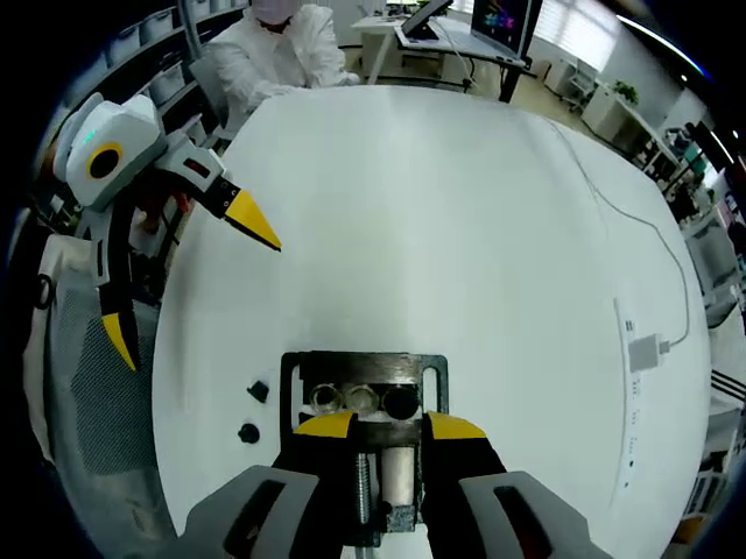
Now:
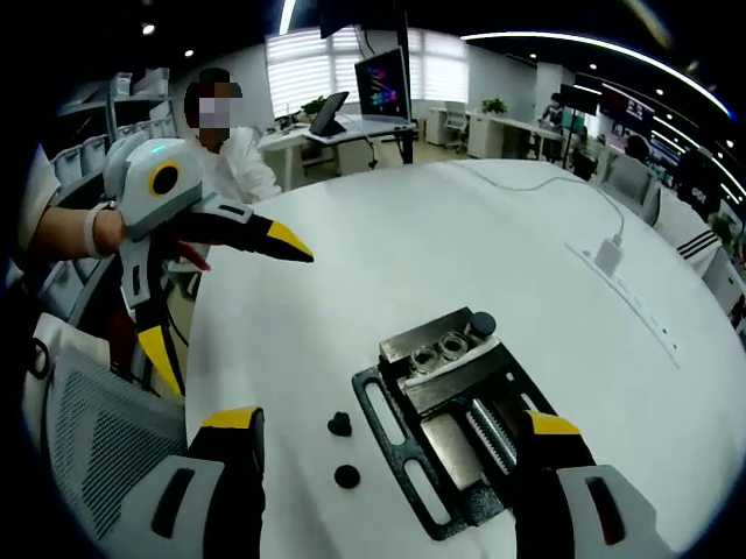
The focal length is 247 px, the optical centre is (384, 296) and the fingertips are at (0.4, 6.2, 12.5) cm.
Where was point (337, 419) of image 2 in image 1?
[256, 388]
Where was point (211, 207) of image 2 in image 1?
[177, 162]
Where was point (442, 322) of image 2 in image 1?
[369, 365]
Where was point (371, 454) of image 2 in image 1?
[272, 425]
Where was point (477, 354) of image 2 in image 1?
[380, 419]
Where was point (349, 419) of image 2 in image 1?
[267, 391]
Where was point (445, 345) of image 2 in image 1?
[351, 395]
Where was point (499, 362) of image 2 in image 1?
[402, 437]
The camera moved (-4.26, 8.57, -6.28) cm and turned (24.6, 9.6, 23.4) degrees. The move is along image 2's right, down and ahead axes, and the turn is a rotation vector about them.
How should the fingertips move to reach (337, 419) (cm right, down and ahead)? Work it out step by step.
In image 1: (256, 388)
Lens distortion: too large to triangulate
Depth by eye ≈ 16.6 cm
Right of the camera ≈ -3.5 cm
Down from the camera ≈ 9.3 cm
Offset = (right, down, depth) - fingertips = (-3.5, 9.3, 16.6) - (0.4, 6.2, 12.5) = (-3.9, 3.1, 4.1) cm
Is that point where the fingertips would close? no
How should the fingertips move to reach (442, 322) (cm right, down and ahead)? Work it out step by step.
In image 1: (369, 365)
Lens distortion: small
With the camera's turn undone = (369, 365) rotated by (-24.6, -9.6, -23.4) degrees = (381, 514)
Parallax in y = 514 - 322 = 192 px
Pixels from centre = 514 - 296 = 218 px
Depth = (focal length × move down - pixels from centre × move ahead) / parallax = (247 × 8.57 - 218 × (-6.28)) / 192 = (2116.79 - (-1369.04)) / 192 = 3485.83 / 192 = 18.2 cm
Right of the camera = (x - centre x) × depth / focal length = (442 - 384) × 18.2 / 247 = 4.3 cm
Down from the camera = (y - centre y) × depth / focal length = (322 - 296) × 18.2 / 247 = 1.9 cm
Offset = (right, down, depth) - fingertips = (4.3, 1.9, 18.2) - (0.4, 6.2, 12.5) = (3.9, -4.3, 5.7) cm
Is that point where the fingertips would close? no
